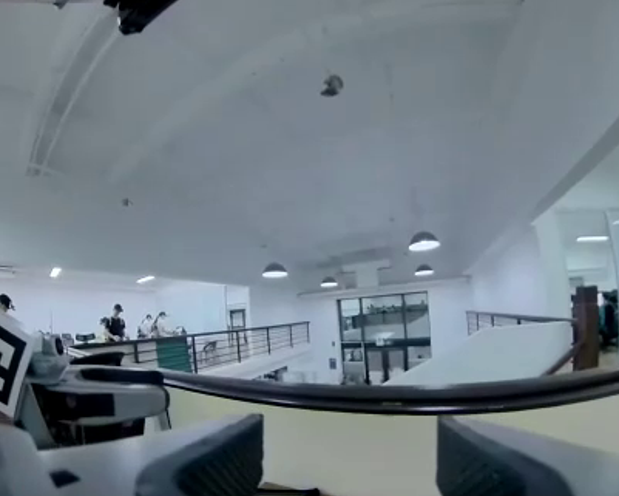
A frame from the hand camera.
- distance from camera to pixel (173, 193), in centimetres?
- ~397 centimetres
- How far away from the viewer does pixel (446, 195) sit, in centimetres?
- ~395 centimetres
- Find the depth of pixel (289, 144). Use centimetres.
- ~312 centimetres
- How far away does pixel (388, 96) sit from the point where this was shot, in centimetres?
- ~238 centimetres
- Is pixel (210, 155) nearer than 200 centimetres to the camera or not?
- nope
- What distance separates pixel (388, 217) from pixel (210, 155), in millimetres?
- ~3475 millimetres
